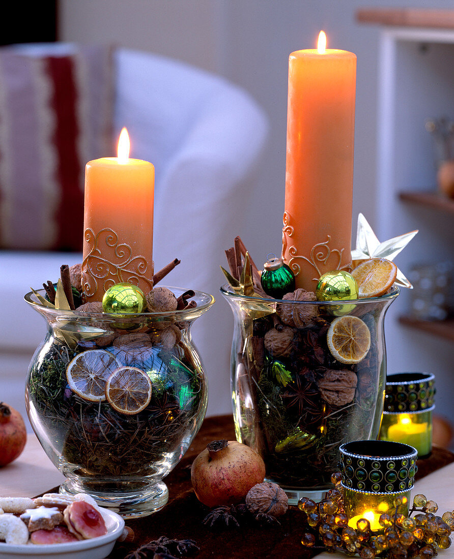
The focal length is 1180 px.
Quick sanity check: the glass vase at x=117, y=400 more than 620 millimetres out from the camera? yes
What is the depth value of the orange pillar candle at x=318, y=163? 1227 millimetres
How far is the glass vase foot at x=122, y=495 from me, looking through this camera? 1172 millimetres
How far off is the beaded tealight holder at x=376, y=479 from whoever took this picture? 1088 millimetres
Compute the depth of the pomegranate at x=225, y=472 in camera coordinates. 1164 millimetres
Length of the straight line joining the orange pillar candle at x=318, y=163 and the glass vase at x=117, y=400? 328 millimetres
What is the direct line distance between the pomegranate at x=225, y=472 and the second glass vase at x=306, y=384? 119 millimetres
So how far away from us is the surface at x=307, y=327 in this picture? 1169 millimetres
